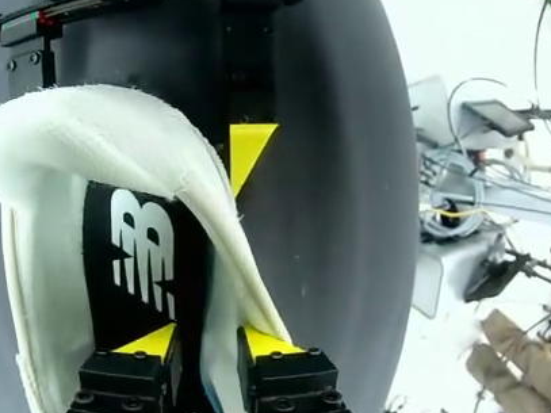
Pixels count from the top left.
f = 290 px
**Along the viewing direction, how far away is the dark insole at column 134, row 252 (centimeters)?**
11.3 centimeters or so.

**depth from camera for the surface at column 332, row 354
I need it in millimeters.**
189 millimeters, roughly.

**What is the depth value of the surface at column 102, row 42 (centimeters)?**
Roughly 12.6 centimeters from the viewpoint.

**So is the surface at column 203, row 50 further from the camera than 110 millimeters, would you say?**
Yep.

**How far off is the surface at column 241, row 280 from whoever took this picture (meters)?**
Around 0.099 meters.

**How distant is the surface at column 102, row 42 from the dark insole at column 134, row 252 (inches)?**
~5.0 inches

